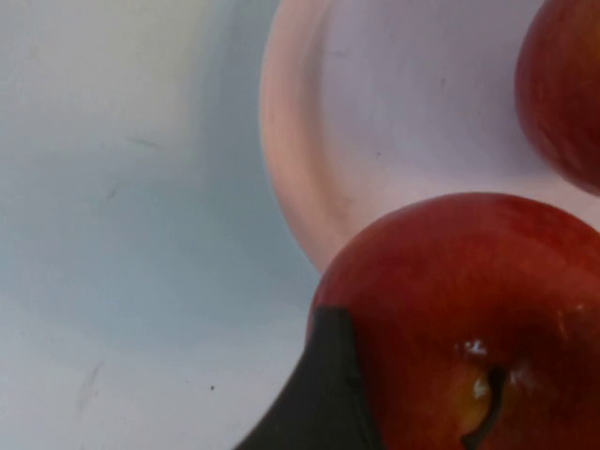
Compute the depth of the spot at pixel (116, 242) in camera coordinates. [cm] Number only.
23.9
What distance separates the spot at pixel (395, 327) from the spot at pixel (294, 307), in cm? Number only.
12.1
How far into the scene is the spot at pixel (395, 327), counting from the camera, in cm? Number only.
11.1
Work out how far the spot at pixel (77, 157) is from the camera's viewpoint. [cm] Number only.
23.9
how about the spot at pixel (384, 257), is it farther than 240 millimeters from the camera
no
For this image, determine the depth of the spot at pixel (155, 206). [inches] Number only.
9.3
